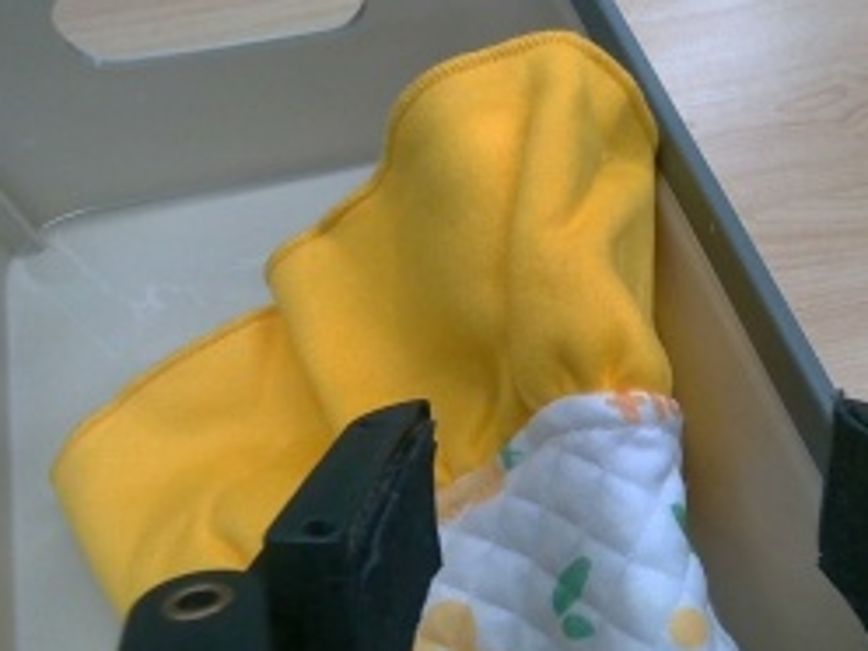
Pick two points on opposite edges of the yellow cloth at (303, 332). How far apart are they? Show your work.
Real span ≈ 15.1 cm
Opposite edges: (79, 427), (653, 185)
Span in the image = √((653 − 79)² + (427 − 185)²) = 623 px
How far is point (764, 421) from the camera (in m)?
0.156
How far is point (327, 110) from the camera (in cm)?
24.8
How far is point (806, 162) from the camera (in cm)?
29.4
